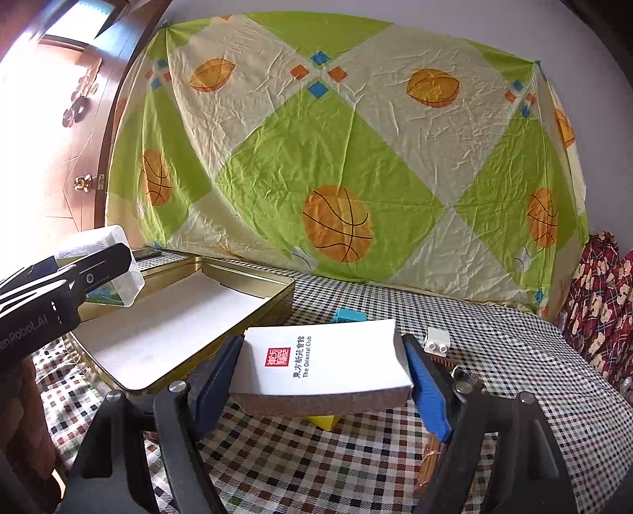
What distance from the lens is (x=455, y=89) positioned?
0.39 metres

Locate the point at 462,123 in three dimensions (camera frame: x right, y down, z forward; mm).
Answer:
(330, -344, 411)

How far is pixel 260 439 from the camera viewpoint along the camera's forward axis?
5.62 inches

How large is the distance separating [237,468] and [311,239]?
17.83 inches

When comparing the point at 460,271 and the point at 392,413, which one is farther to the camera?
the point at 460,271

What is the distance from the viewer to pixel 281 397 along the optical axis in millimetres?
86

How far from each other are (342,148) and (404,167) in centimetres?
13.6

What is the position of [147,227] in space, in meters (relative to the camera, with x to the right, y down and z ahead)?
(-0.495, -0.128, 0.566)

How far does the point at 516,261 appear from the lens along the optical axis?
18.06 inches

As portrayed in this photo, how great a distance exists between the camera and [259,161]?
1.608 feet

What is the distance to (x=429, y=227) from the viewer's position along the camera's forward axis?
0.48 metres

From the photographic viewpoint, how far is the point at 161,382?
11.7 centimetres

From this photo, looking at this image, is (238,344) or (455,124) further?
(455,124)

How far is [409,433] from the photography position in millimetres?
159

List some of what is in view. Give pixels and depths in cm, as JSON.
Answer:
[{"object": "checkered table", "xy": [514, 356], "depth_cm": 28.1}]

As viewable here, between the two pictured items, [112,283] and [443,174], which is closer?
[112,283]

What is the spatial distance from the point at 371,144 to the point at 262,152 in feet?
0.78

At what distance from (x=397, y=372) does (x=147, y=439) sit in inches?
6.78
